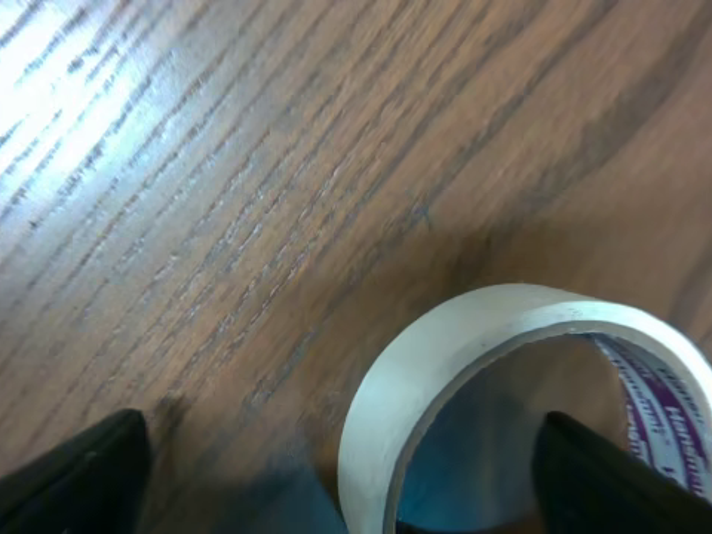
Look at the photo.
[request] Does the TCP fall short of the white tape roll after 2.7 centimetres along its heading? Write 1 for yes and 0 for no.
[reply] 0
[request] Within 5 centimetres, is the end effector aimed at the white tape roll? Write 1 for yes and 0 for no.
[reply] 1
